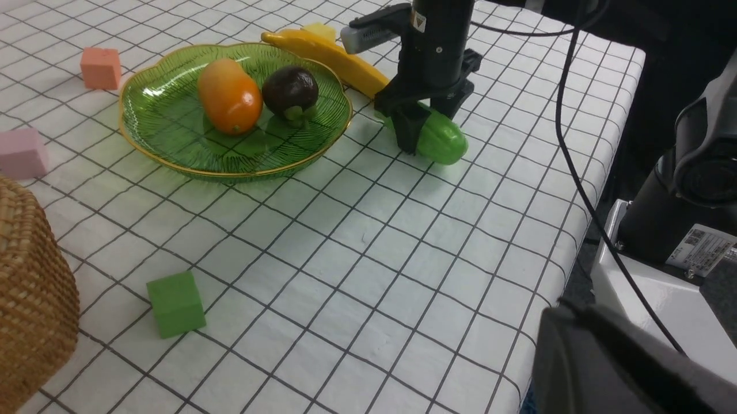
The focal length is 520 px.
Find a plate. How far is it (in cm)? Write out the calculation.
Pixel: (167, 128)
Edges: (119, 117), (352, 108)
Size in pixels = √((352 - 119)² + (117 - 108)²) = 233 px
Real size ≈ 25.3 cm
Distance from the camera = focal length × real size / size in pixels = 520 × 25.3 / 233 = 56.5 cm
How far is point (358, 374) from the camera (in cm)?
42.0
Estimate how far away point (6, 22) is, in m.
0.740
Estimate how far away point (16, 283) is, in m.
0.321
